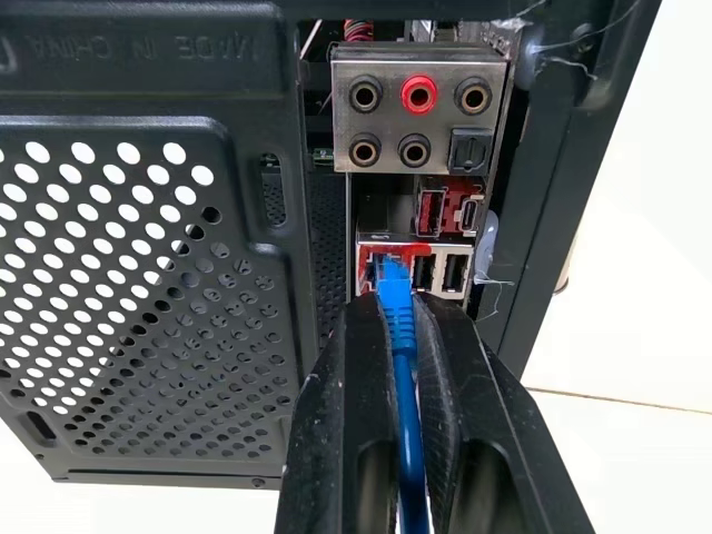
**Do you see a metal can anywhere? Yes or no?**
No.

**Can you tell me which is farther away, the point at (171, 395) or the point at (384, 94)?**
The point at (171, 395).

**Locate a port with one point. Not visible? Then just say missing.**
(373, 268)

